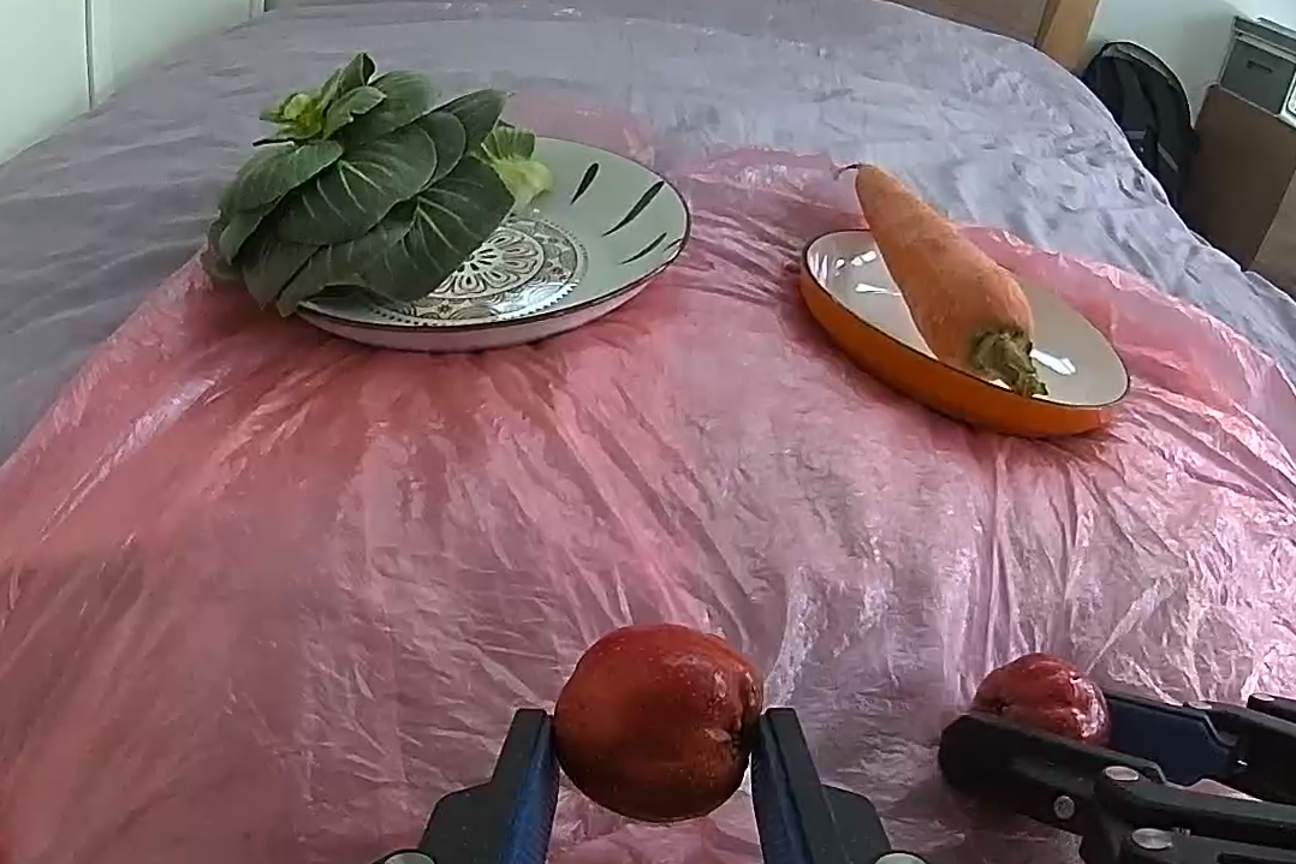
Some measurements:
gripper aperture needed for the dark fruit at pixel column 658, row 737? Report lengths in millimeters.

30 millimeters

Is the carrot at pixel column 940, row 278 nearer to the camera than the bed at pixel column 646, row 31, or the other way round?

the carrot

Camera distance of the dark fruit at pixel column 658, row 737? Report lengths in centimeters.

10.6 centimeters

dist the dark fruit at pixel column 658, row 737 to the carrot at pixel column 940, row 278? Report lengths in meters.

0.259 meters

